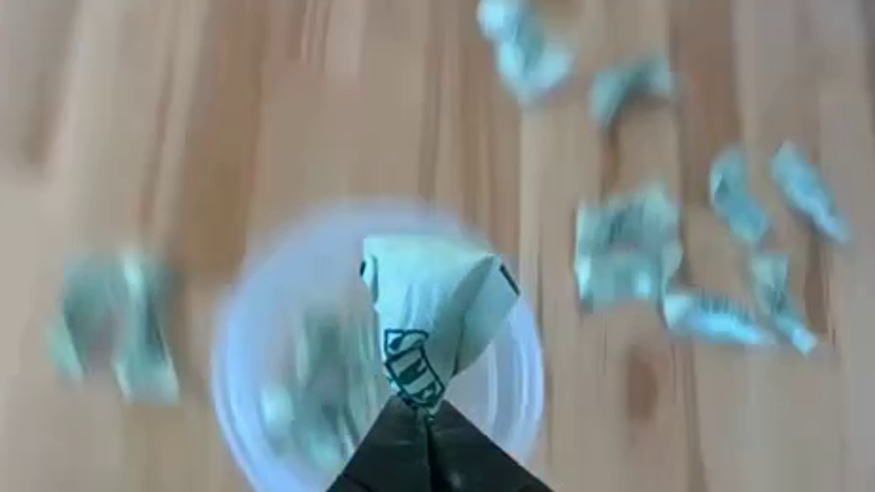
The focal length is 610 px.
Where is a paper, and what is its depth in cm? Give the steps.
Location: (737, 207)
Opposite edges: (718, 156), (753, 242)
Size in the image = √((753 - 718)² + (242 - 156)²) = 93 px
Real size ≈ 5.1 cm
Depth = focal length × real size / size in the image = 610 × 5.1 / 93 = 33.5 cm
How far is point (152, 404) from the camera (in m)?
0.260
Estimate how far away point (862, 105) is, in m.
0.366
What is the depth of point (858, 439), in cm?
31.7
